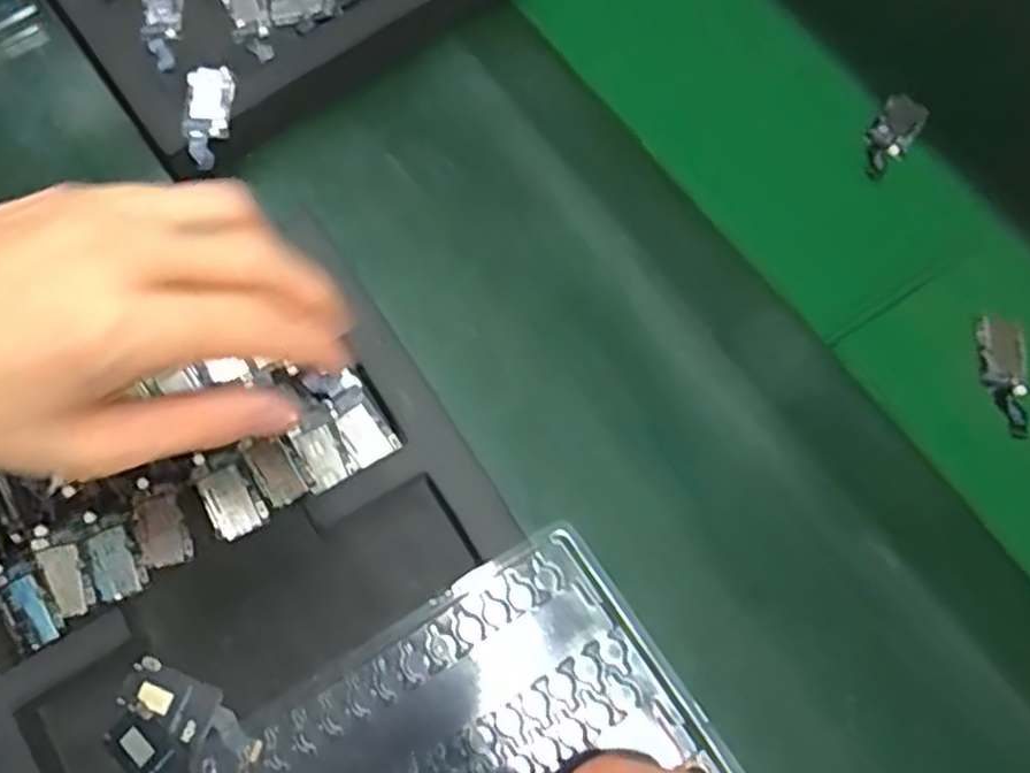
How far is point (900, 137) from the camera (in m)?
0.436
